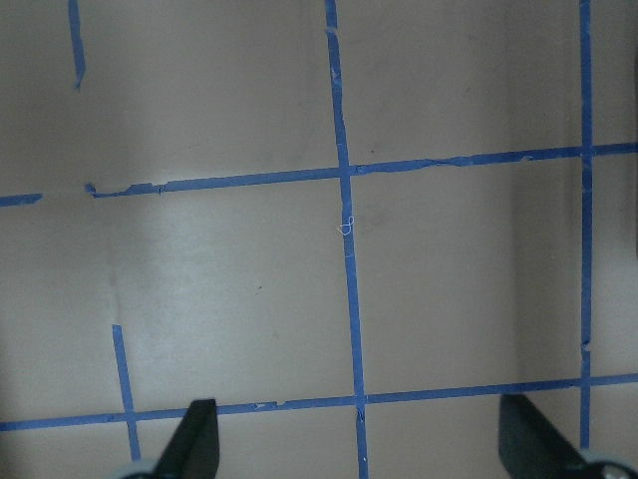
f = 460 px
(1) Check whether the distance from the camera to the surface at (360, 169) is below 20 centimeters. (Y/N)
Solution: N.
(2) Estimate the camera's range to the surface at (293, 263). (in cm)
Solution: 46.7 centimeters.
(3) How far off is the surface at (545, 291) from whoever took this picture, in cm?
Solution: 47.2 centimeters.
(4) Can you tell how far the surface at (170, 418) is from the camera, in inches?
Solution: 19.4 inches.
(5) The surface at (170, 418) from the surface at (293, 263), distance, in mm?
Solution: 213 millimeters.
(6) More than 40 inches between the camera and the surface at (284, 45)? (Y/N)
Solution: N.
